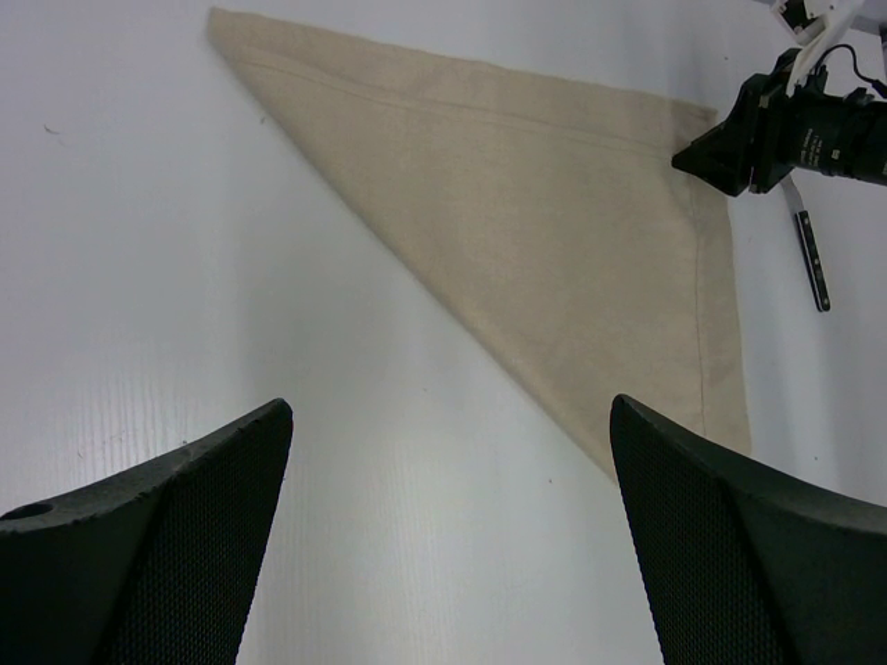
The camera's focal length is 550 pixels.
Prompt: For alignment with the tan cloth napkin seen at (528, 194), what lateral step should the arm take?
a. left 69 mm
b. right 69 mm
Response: b.

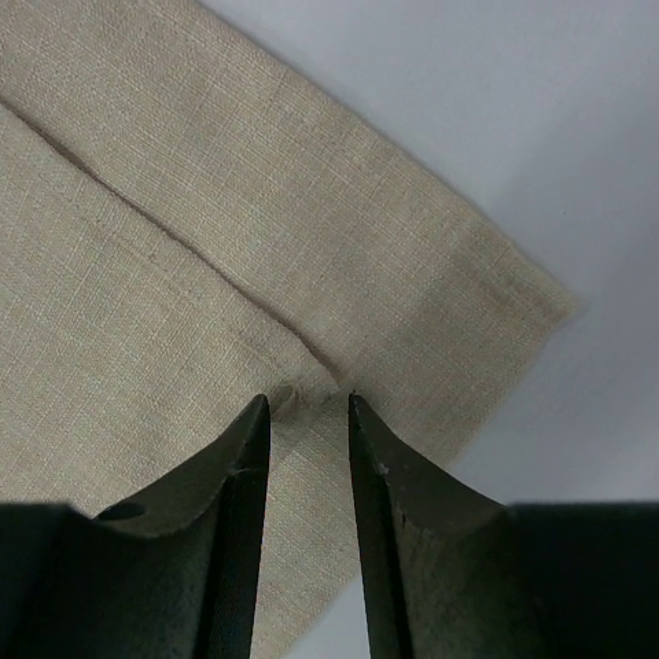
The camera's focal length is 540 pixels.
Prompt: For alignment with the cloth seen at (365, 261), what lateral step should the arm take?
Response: right 16 mm

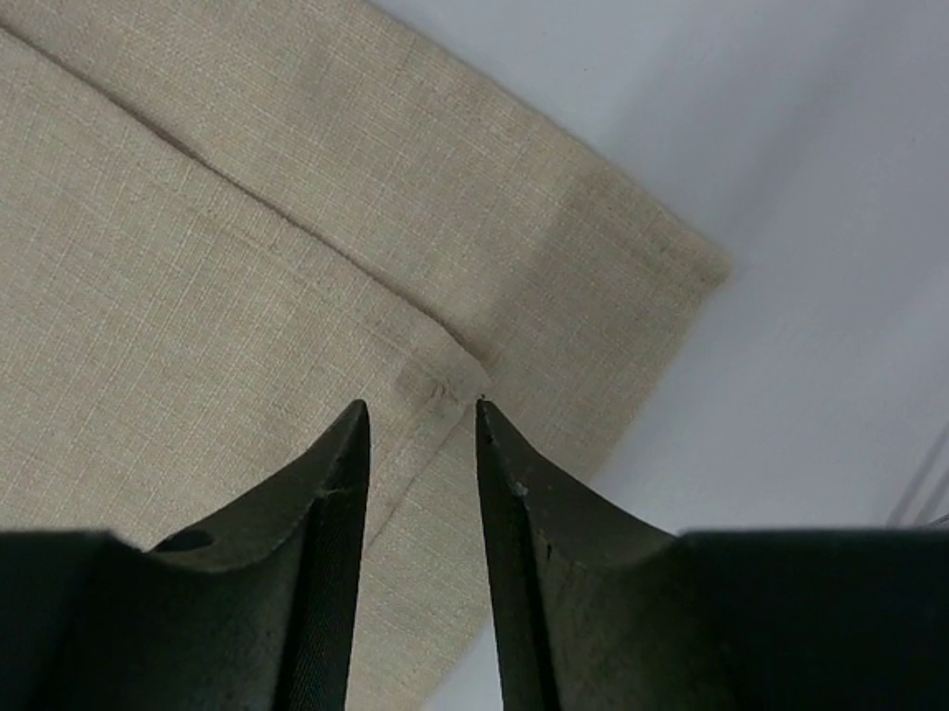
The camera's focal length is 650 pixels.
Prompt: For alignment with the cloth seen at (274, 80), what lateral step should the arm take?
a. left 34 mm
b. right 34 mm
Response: a.

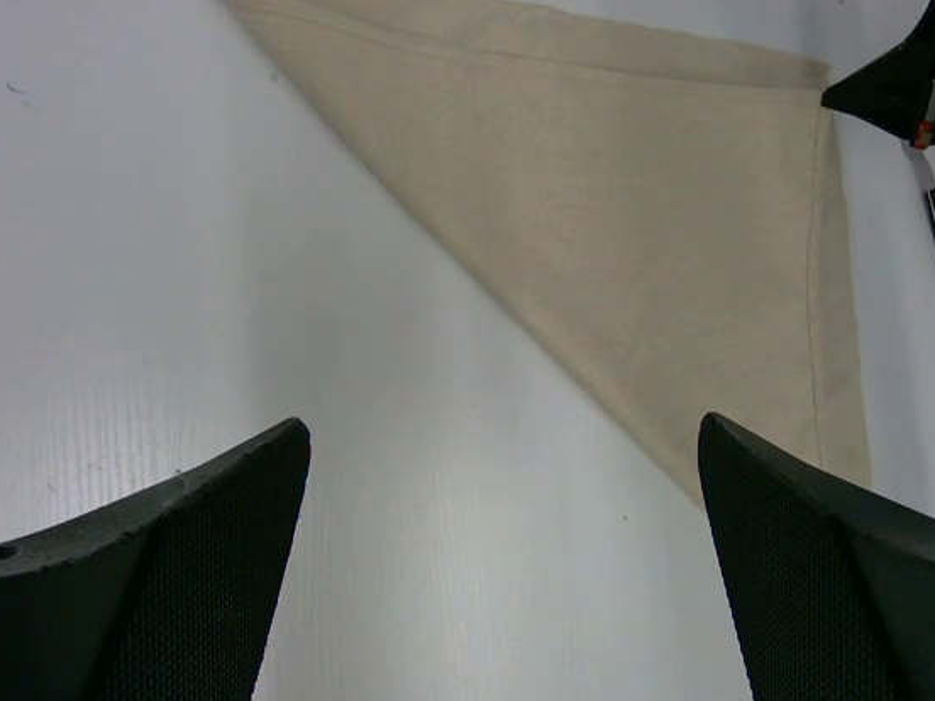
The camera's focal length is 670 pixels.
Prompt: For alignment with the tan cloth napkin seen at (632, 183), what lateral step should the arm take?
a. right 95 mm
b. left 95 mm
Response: a.

